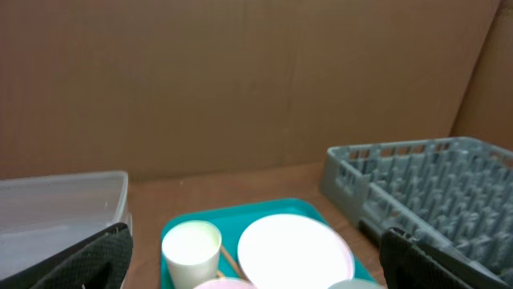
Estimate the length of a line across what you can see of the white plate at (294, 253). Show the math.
Actual size ≈ 18.7 cm
Edges: (238, 251), (350, 251)
Size in pixels = 350 - 238 = 112 px
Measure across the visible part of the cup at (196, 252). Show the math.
Actual size ≈ 7.2 cm
Edges: (166, 263), (220, 244)
Size in pixels = √((220 - 166)² + (263 - 244)²) = 57 px
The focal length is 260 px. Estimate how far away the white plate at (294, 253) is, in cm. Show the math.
Depth = focal length · actual size / size in pixels = 260 · 18.7 / 112 = 43.4 cm
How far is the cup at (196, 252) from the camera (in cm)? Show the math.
Depth = focal length · actual size / size in pixels = 260 · 7.2 / 57 = 32.8 cm
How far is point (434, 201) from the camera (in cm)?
59.2
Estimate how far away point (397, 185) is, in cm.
65.0
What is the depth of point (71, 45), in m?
0.48
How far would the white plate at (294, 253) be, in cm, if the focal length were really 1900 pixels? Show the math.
Depth = focal length · actual size / size in pixels = 1900 · 18.7 / 112 = 317.2 cm
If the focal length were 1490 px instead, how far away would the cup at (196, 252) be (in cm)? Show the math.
Depth = focal length · actual size / size in pixels = 1490 · 7.2 / 57 = 188.2 cm
